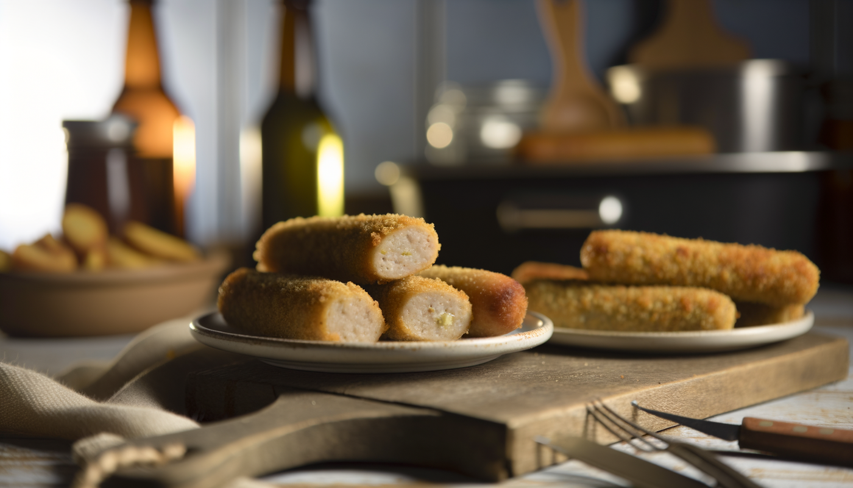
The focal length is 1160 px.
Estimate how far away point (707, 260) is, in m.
0.645
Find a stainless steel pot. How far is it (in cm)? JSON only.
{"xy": [718, 102], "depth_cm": 113.5}
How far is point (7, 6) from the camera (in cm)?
131.2
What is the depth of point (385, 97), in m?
1.443
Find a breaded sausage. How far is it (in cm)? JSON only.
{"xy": [700, 266], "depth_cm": 64.4}
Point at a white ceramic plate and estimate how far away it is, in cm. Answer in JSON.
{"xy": [371, 351], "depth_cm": 51.3}
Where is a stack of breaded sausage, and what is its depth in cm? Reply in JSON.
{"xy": [366, 283], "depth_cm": 57.5}
